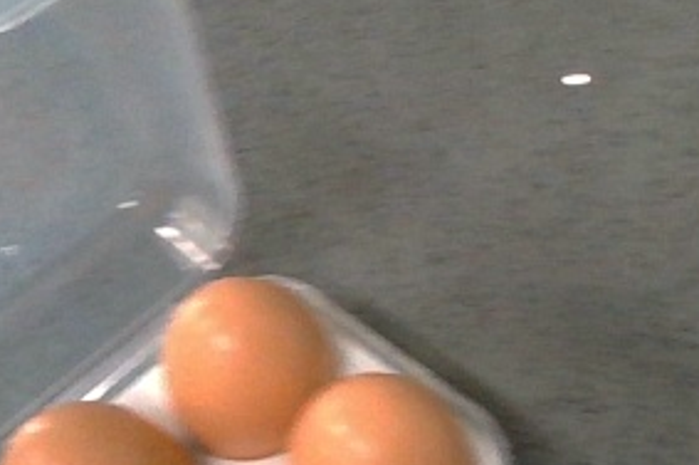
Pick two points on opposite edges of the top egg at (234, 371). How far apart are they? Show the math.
True size ≈ 4.2 cm
Edges: (191, 432), (292, 292)
Apparent size = √((292 - 191)² + (432 - 292)²) = 173 px
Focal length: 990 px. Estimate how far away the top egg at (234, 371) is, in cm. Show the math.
Distance = focal length × true size / apparent size = 990 × 4.2 / 173 = 24.0 cm
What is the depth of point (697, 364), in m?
0.276
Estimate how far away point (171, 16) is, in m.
0.201
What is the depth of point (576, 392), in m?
0.276
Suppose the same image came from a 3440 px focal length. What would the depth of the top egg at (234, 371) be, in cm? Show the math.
Distance = focal length × true size / apparent size = 3440 × 4.2 / 173 = 83.5 cm
